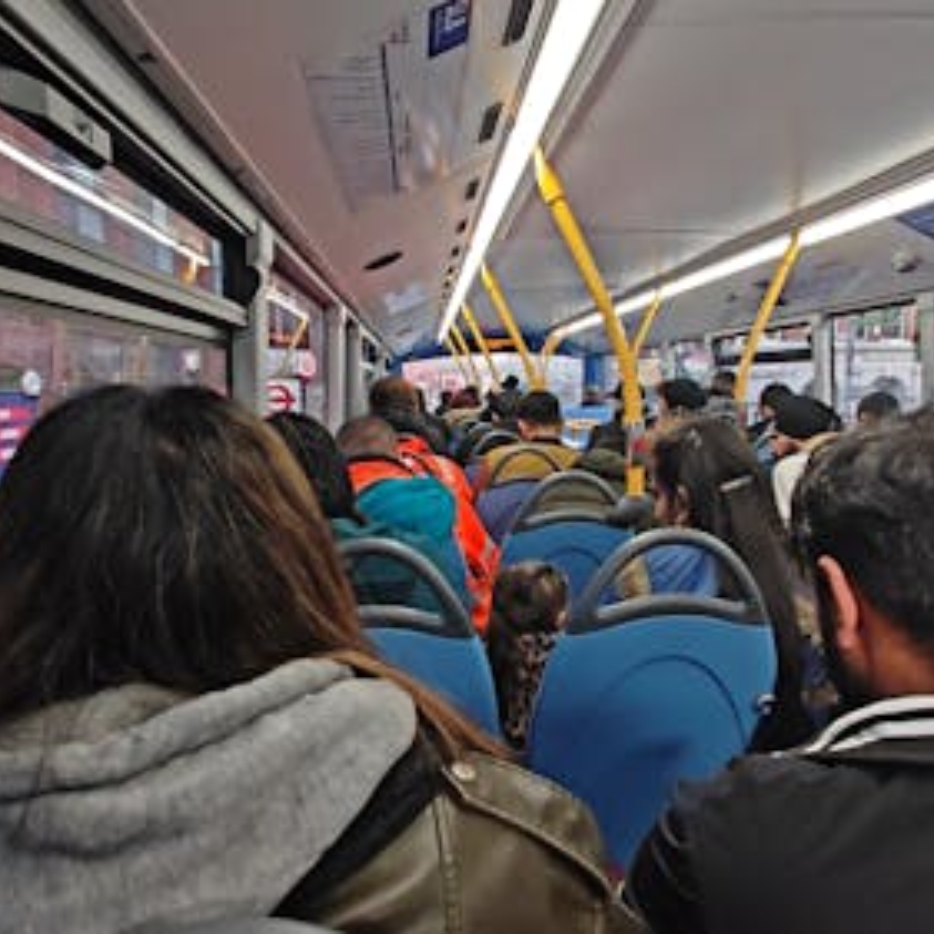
the woman with long brown hair near 177,719 to the passenger near 749,533 straight line: 4 ft
distance from camera to the passenger near 749,533: 6 ft
